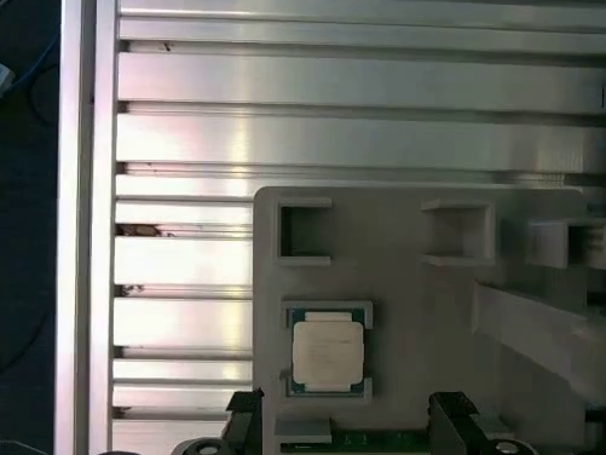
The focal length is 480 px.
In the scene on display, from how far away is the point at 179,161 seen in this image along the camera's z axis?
1.024ft

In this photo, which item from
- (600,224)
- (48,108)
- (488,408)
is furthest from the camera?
(48,108)

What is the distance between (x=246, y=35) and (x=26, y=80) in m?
1.041

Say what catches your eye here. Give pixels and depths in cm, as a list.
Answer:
- grey fixture tray [417,315]: 30.6 cm
- cpu [329,351]: 29.1 cm

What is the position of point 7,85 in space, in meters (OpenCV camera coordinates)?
(-0.686, -0.331, 1.122)

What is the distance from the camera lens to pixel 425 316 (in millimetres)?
306

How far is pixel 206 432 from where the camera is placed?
313 millimetres

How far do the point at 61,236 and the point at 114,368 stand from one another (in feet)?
0.302

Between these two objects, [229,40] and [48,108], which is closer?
[229,40]

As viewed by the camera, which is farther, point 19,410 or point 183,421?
point 19,410

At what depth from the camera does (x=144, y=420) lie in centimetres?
31.6

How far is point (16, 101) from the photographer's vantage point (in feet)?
3.693

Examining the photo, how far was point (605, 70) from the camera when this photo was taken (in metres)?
0.309

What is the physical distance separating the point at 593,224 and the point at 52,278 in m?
1.152

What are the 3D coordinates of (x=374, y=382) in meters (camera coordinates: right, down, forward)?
(0.046, 0.100, 0.307)

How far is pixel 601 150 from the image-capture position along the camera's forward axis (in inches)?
12.19

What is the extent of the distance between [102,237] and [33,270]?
966mm

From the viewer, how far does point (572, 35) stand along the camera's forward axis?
30.9 cm
